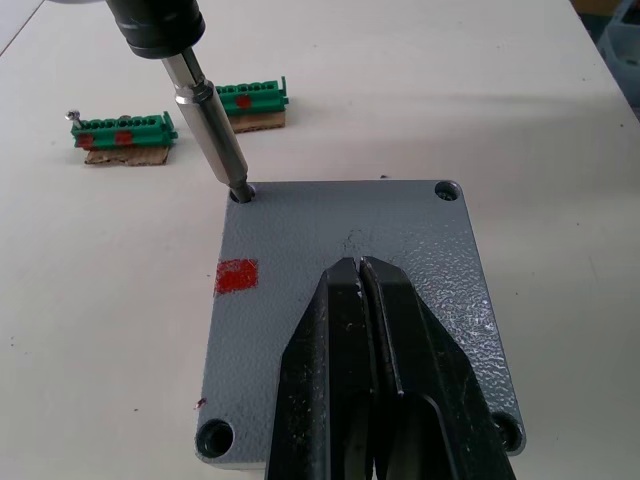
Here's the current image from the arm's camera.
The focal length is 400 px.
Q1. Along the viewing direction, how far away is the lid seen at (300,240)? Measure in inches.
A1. 4.4 inches

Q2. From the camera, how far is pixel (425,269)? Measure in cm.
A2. 10.5 centimetres

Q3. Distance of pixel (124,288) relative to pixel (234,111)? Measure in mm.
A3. 108 millimetres

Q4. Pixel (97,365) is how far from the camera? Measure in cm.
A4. 14.7 centimetres

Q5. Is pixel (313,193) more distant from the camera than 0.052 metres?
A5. Yes

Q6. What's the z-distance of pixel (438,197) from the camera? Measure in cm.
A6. 11.8 centimetres

